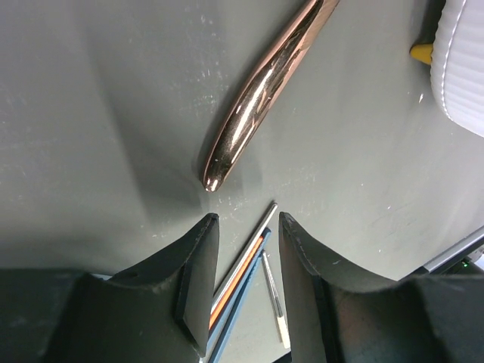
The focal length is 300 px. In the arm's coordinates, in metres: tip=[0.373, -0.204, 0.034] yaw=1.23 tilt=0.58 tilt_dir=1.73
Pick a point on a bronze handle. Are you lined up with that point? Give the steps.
Bronze handle: at (273, 72)
Going straight down, the gripper lands at: (232, 201)
Offset right in the picture ~ 0.018 m
Offset up in the picture ~ 0.068 m
Picture right, in the arm's axes = (cos(yaw), sin(yaw)) = (cos(1.23), sin(1.23)) = (0.334, 0.942)
Picture up, in the arm's axes = (-sin(yaw), cos(yaw)) = (-0.942, 0.334)
Move = offset right * picture right + offset up * picture up = 0.018 * (0.334, 0.942) + 0.068 * (-0.942, 0.334) = (-0.058, 0.040) m
Target = tip + move = (0.373, -0.204) + (-0.058, 0.040) = (0.315, -0.164) m
Distance to move = sqrt((-0.058)**2 + 0.040**2) = 0.070 m
Lined up (within 0.02 m)? 0.070 >= 0.02, so no
